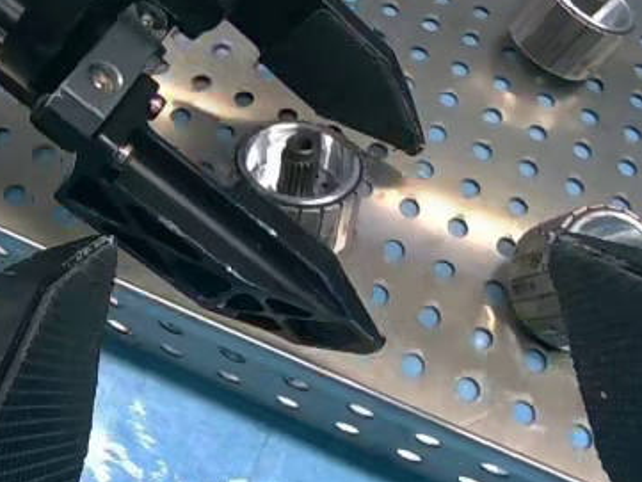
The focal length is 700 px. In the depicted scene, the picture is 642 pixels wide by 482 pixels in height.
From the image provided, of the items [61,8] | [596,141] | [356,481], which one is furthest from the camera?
[596,141]

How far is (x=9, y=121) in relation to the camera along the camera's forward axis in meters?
0.207

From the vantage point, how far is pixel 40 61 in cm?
12.9

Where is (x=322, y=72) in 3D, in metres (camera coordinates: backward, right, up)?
(-0.206, 0.000, 0.050)

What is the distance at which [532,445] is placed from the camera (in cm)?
19.3

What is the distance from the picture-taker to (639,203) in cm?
23.8

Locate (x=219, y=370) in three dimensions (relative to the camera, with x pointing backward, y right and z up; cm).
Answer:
(-19.1, -2.7, -3.4)

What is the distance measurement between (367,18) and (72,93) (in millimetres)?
152

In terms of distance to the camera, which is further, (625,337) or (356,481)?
(356,481)

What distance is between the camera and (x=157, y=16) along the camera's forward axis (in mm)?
135

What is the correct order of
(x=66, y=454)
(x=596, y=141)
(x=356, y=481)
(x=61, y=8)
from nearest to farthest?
(x=66, y=454) → (x=61, y=8) → (x=356, y=481) → (x=596, y=141)

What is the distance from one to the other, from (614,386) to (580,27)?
181mm

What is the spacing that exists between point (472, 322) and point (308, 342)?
0.187ft

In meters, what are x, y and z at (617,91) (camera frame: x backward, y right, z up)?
(-0.258, 0.106, 0.054)

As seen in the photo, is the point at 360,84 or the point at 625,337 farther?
the point at 360,84

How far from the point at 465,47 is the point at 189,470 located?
0.172 meters

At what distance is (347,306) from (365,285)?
0.045 metres

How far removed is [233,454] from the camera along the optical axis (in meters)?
0.184

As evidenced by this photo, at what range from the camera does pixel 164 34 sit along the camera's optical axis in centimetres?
13.4

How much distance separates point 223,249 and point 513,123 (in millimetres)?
137

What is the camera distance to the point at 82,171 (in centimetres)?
13.7

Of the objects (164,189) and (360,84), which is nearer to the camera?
(164,189)

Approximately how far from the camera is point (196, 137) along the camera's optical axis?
0.709 feet
